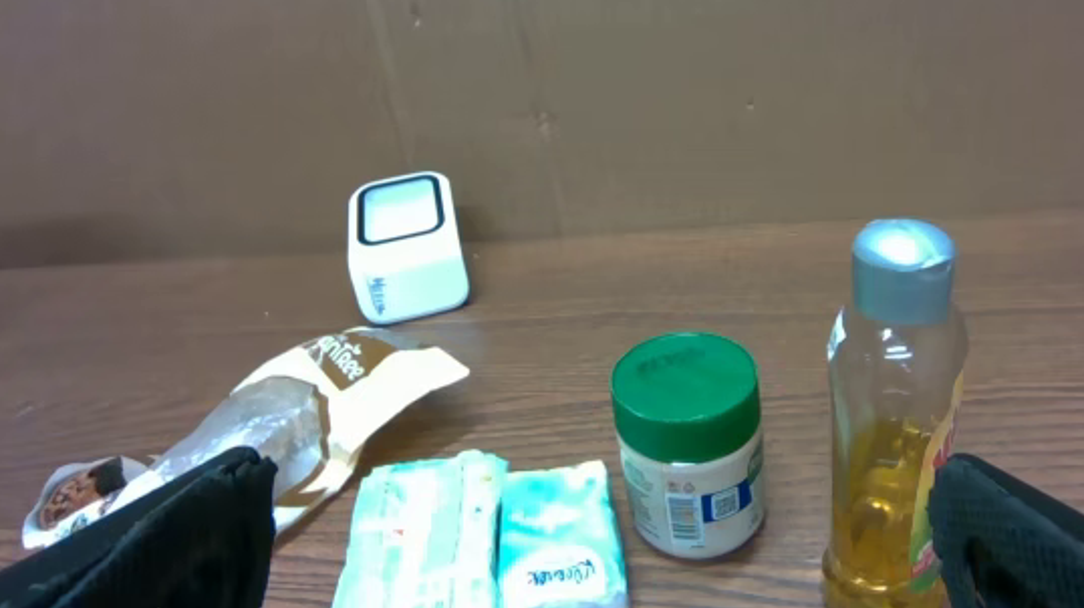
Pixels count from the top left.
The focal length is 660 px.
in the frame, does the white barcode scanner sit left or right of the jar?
Left.
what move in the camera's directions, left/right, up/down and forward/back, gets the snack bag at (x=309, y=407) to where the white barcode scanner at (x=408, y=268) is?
7 mm to the right; 73 mm up; 153 mm forward.
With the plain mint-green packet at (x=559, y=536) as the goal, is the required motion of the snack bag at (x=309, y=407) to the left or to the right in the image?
Right.
